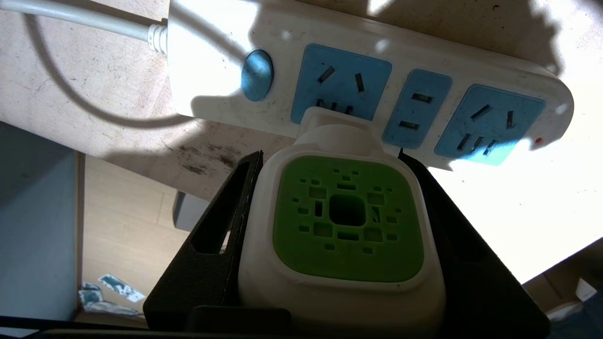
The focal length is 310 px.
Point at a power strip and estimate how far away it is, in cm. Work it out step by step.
Location: (282, 70)
Edges: (167, 43), (568, 127)
Apparent span = sqrt((568 - 167)^2 + (127 - 43)^2) = 410 px
True span: about 17.2 cm
Distance = focal length * true span / apparent span = 310 * 17.2 / 410 = 13.0 cm
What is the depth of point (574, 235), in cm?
20.6
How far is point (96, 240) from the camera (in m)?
1.283
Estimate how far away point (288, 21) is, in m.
0.113
